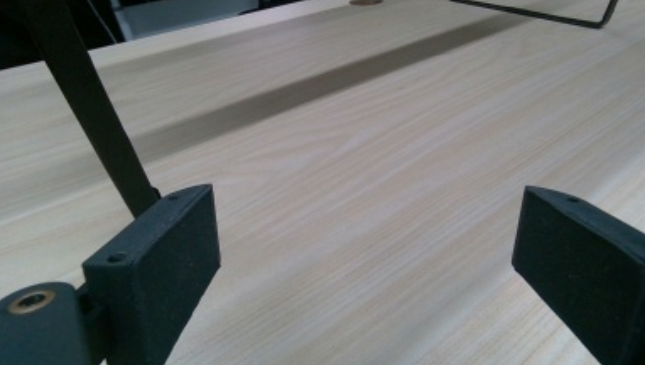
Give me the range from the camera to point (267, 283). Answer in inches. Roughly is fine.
5in
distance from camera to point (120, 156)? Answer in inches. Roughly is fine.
5in
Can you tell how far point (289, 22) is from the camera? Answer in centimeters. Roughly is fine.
41cm
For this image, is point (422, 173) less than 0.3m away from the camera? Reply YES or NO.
YES
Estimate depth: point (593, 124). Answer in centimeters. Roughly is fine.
21cm
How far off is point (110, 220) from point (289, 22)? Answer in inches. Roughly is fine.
12in
